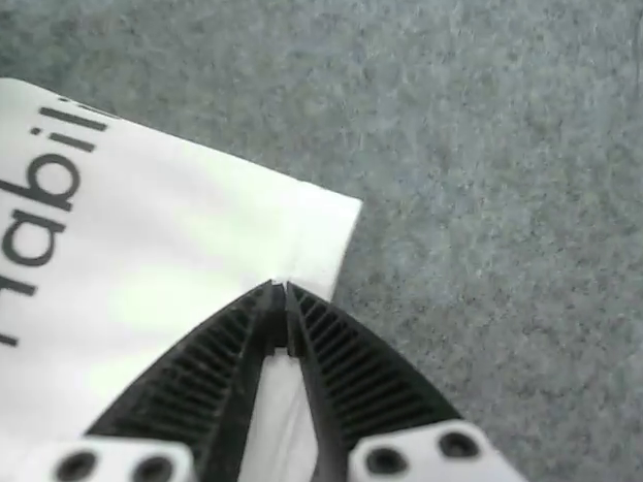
Give the 3D distance separating the spot at pixel 309,52 and the spot at pixel 103,349. Round it. Reply in plain English.
The actual distance between the spot at pixel 309,52 and the spot at pixel 103,349 is close to 11 centimeters.
Need depth of the spot at pixel 441,367 from the camera. Round it. Reply in plain English.
The depth of the spot at pixel 441,367 is 16 centimeters.
Need depth of the spot at pixel 103,349 from the camera. Round it. Reply in plain English.
The photo places the spot at pixel 103,349 at a depth of 13 centimeters.
Please report the distance between the lens and the spot at pixel 487,304. Round it. Reply in plain English.
As far as I can tell, the spot at pixel 487,304 is 16 centimeters from the camera.
